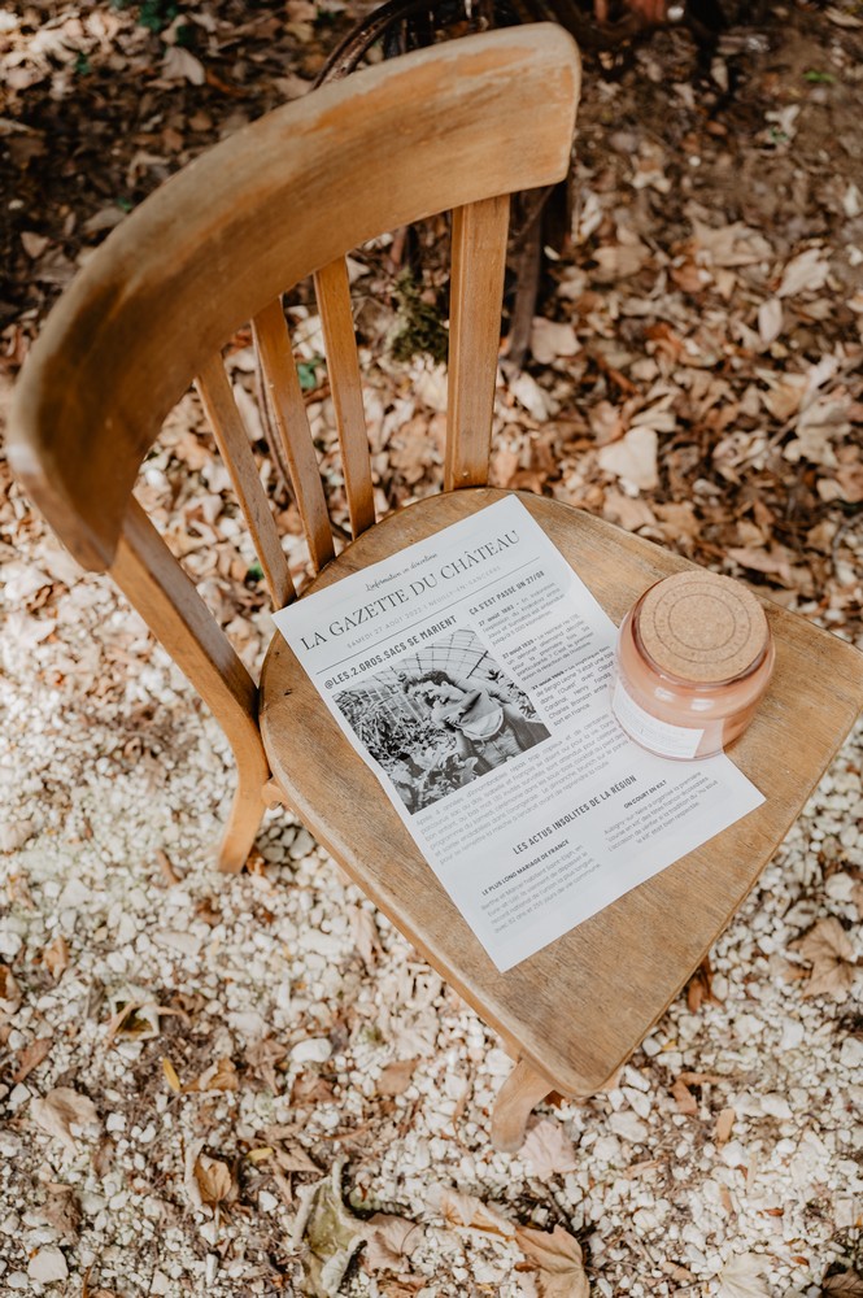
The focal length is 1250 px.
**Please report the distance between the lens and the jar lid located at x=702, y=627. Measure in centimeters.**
Close to 75.5 cm.

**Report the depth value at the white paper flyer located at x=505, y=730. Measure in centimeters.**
I'd estimate 86.0 cm.

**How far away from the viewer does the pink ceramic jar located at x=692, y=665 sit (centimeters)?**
Roughly 74.6 cm from the viewpoint.

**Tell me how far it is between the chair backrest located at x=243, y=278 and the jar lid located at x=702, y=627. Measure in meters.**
It's about 0.341 m.

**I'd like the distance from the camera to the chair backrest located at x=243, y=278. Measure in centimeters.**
Its depth is about 72.4 cm.

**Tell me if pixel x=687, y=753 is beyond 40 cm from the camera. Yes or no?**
yes

